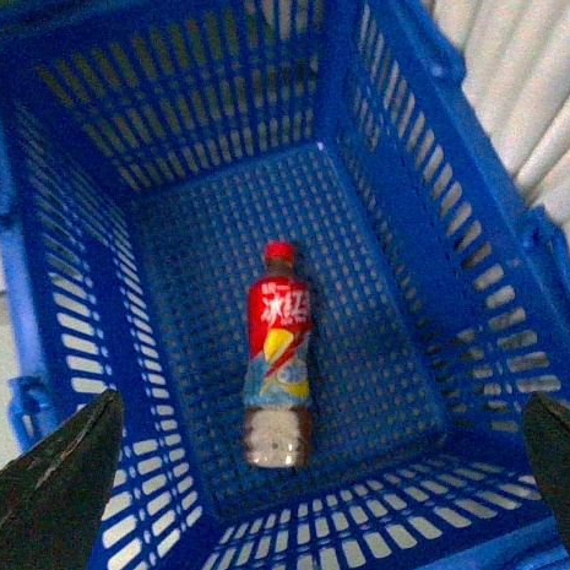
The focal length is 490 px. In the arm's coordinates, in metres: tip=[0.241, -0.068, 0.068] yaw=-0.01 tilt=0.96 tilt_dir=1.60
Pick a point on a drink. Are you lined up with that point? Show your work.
Drink: at (276, 428)
Spot straight below the gripper: (305, 498)
Error right in the image ≈ -0.027 m
Error up in the image ≈ 0.059 m
Image right, in the arm's axes = (cos(yaw), sin(yaw)) = (cos(-0.01), sin(-0.01)) = (1.000, -0.010)
Image up, in the arm's axes = (-sin(yaw), cos(yaw)) = (0.010, 1.000)
Move = error right · image right + error up · image up = -0.027 · (1.000, -0.010) + 0.059 · (0.010, 1.000) = (-0.026, 0.059) m
New position = tip + move = (0.241, -0.068) + (-0.026, 0.059) = (0.215, -0.009) m
Length of the move = √((-0.026)² + 0.059²) = 0.064 m
Lined up (within 0.02 m)? 0.064 ≥ 0.02, so no
